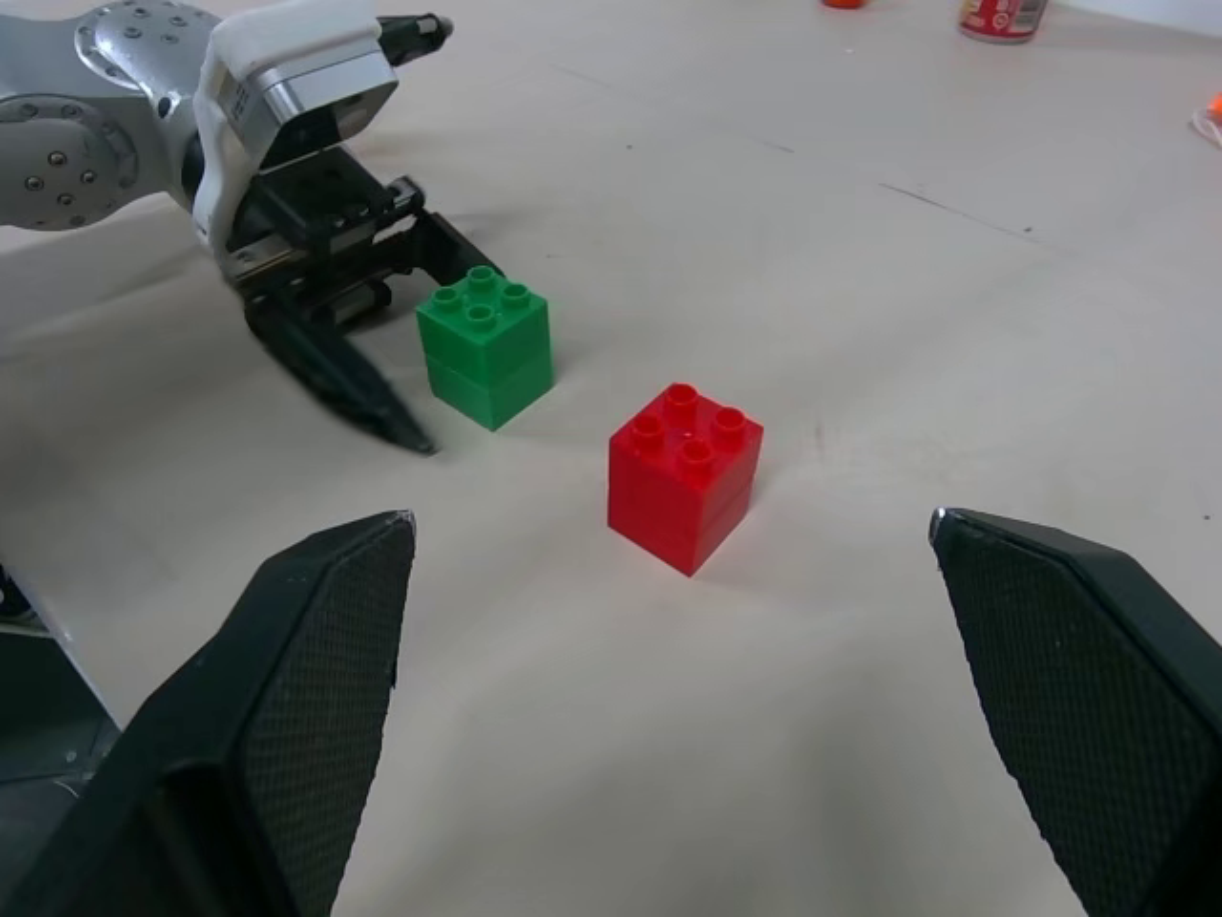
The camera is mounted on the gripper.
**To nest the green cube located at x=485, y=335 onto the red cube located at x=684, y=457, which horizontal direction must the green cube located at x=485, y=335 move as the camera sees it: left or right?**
Right

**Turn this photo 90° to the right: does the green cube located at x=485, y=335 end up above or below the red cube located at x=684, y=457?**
Above

